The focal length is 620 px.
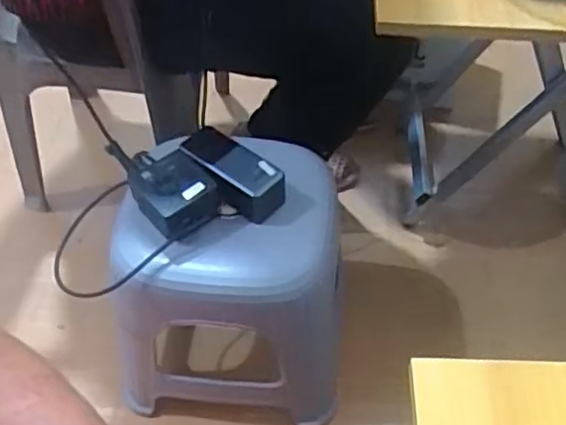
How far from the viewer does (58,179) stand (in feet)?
3.692

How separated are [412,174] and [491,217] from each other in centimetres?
17.6

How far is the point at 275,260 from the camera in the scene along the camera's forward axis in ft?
2.311

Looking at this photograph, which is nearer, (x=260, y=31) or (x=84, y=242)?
(x=260, y=31)

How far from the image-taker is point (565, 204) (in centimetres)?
116.6

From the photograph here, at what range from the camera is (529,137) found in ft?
4.231

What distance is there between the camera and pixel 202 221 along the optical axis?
711 millimetres

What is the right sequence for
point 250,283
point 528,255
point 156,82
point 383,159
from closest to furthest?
point 250,283
point 156,82
point 528,255
point 383,159

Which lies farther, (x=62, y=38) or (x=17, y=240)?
(x=17, y=240)

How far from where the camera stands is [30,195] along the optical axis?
1116 millimetres

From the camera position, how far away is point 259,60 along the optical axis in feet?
2.968

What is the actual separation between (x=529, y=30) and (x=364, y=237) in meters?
0.530

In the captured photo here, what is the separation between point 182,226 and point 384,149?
2.304 feet

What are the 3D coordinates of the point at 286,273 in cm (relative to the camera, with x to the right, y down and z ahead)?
(0.5, 7.0, 69.1)

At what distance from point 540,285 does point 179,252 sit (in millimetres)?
674

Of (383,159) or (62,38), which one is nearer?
(62,38)

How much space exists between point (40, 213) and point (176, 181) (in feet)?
1.762

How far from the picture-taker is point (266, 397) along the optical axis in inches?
31.74

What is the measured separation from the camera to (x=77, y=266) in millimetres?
1131

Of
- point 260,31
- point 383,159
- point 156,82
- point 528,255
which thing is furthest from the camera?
point 383,159

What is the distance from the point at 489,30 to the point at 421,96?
0.653m

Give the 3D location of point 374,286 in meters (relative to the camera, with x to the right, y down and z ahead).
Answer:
(0.164, 0.134, 1.097)

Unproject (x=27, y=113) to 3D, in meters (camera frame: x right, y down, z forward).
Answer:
(-0.393, -0.150, 0.995)
